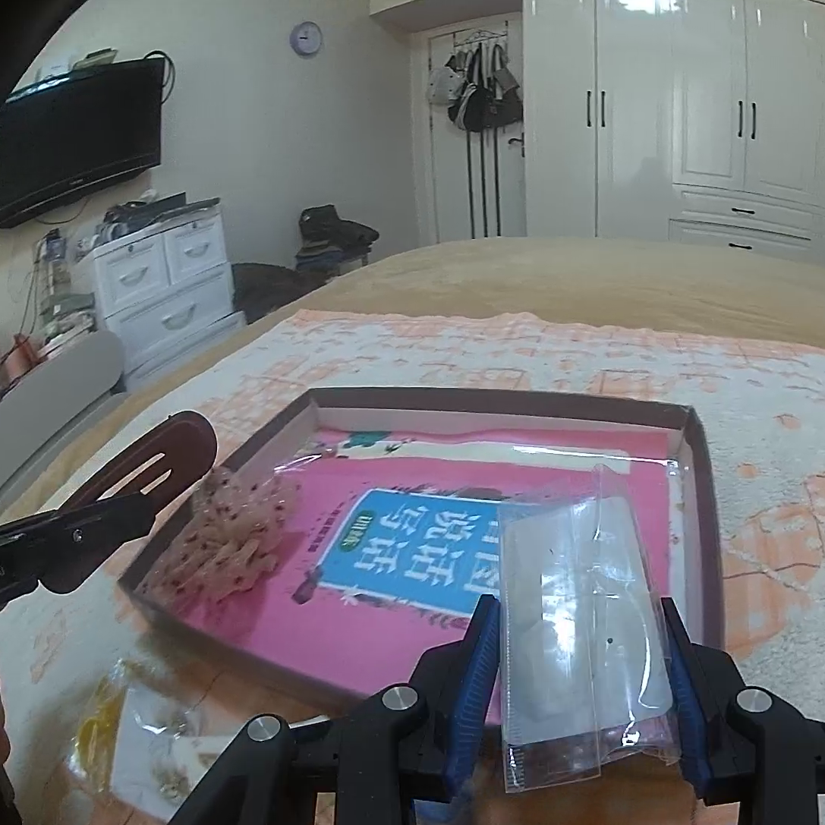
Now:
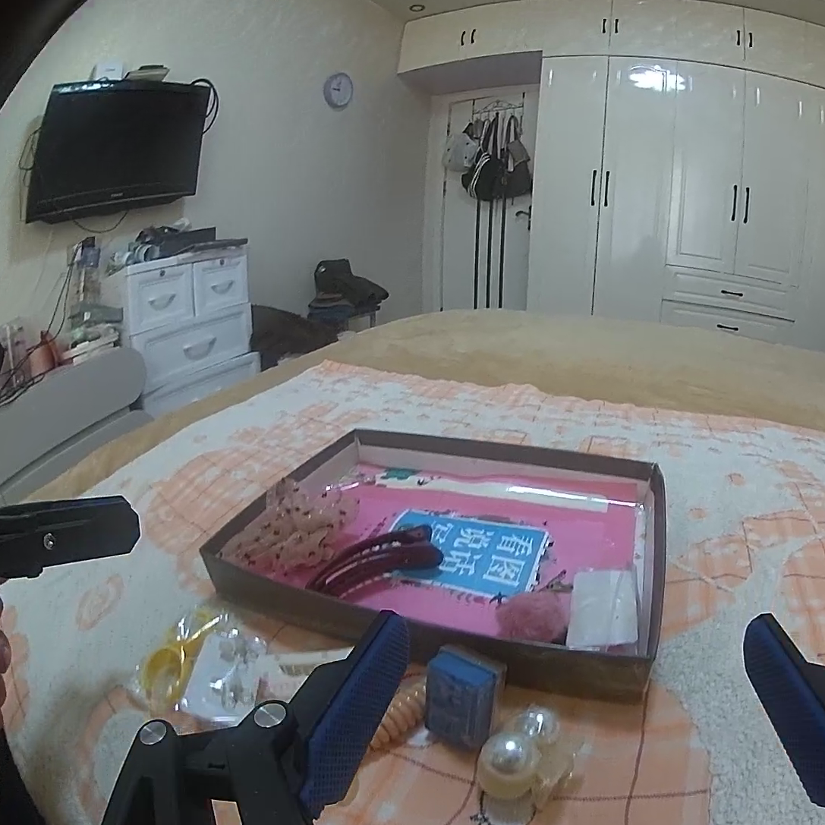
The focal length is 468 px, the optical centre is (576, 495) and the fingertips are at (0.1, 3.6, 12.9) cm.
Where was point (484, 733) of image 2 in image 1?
out of view
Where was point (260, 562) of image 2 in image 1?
[189, 590]
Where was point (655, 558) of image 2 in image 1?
[702, 547]
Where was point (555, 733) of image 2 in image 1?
out of view
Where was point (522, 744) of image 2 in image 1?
out of view
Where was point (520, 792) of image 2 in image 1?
out of view
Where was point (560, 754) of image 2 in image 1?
out of view
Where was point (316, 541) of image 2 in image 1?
[247, 555]
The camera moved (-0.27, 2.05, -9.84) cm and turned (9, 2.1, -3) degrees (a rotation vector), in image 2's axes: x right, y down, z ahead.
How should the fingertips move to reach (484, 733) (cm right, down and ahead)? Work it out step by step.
In image 1: out of view, so can't triangulate
Estimated depth ≈ 19.3 cm
Right of the camera ≈ -4.2 cm
Down from the camera ≈ 11.0 cm
From the fingertips = (right, down, depth) - fingertips = (-4.2, 11.0, 19.3) - (0.1, 3.6, 12.9) = (-4.3, 7.4, 6.4) cm
Is that point where the fingertips would close? no
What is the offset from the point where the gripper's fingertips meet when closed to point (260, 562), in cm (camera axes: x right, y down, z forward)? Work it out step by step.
In image 1: (189, 590)
Lens distortion: too large to triangulate
Estimated depth ≈ 27.2 cm
Right of the camera ≈ -22.3 cm
Down from the camera ≈ 4.7 cm
From the fingertips = (right, down, depth) - fingertips = (-22.3, 4.7, 27.2) - (0.1, 3.6, 12.9) = (-22.4, 1.1, 14.3) cm
Is that point where the fingertips would close? no
